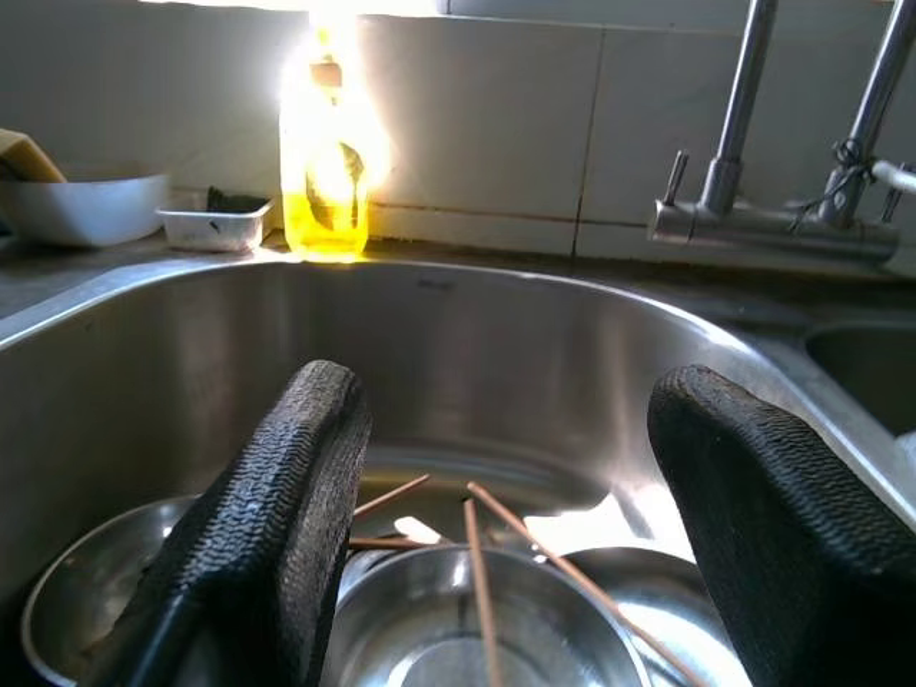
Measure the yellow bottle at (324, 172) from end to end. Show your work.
Physical size ≈ 19.1 cm
Edges: (324, 29), (324, 261)
Size in pixels = 261 − 29 = 232 px
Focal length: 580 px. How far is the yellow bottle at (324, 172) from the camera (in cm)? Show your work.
Distance = focal length × physical size / size in pixels = 580 × 19.1 / 232 = 47.8 cm
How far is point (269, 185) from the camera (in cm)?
55.5
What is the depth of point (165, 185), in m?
0.510
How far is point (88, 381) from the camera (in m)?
0.376
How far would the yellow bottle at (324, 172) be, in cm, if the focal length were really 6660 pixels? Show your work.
Distance = focal length × physical size / size in pixels = 6660 × 19.1 / 232 = 548.3 cm
